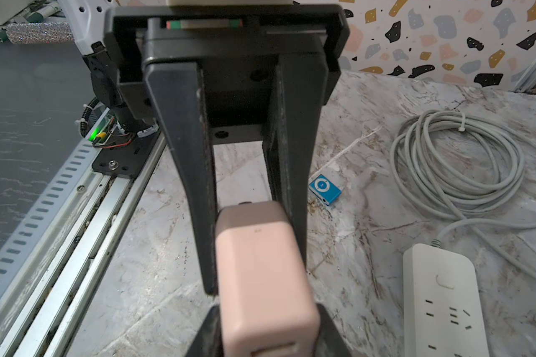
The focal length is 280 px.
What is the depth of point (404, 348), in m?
0.31
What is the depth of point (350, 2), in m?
0.59
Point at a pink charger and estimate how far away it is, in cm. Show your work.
Pixel: (269, 312)
Opposite edges: (219, 306), (312, 293)
Span in the image = sqrt((312 - 219)^2 + (306 - 293)^2) = 94 px
True span: about 2.5 cm
Depth = focal length * true span / span in the image = 280 * 2.5 / 94 = 7.4 cm
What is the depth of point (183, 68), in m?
0.10
